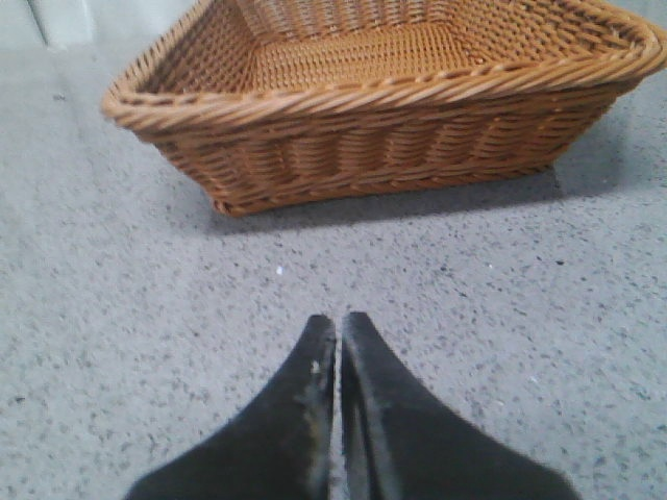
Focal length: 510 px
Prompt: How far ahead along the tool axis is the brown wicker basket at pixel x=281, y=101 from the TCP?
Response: approximately 10.3 cm

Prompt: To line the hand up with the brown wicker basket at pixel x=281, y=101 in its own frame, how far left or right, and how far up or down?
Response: 1.8 cm to the left, 4.9 cm up

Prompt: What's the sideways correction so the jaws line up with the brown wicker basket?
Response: 1.8 cm to the left

